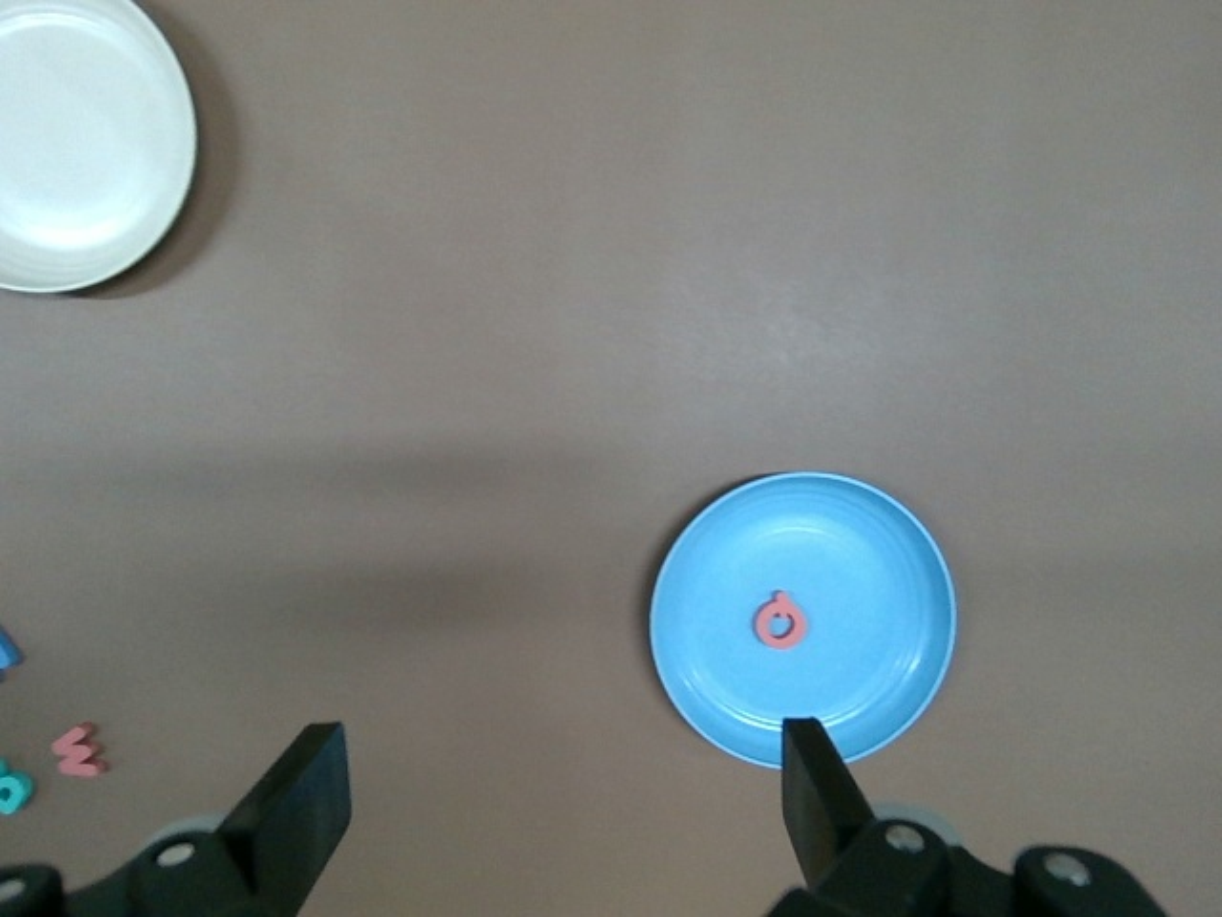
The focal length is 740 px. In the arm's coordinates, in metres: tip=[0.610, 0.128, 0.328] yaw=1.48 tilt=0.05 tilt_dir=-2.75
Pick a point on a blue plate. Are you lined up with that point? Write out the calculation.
Blue plate: pixel (804, 597)
Spot straight below the gripper: (605, 515)
Offset right in the picture ≈ 0.133 m
Offset up in the picture ≈ -0.056 m
Picture right, in the arm's axes = (cos(yaw), sin(yaw)) = (cos(1.48), sin(1.48)) = (0.091, 0.996)
Picture up, in the arm's axes = (-sin(yaw), cos(yaw)) = (-0.996, 0.091)
Move = offset right × picture right + offset up × picture up = 0.133 × (0.091, 0.996) + (-0.056) × (-0.996, 0.091) = (0.068, 0.127) m
Goal = tip + move = (0.610, 0.128) + (0.068, 0.127) = (0.678, 0.255) m
Length of the move = √(0.068² + 0.127²) = 0.144 m
Lined up (within 0.02 m)? 0.144 ≥ 0.02, so no
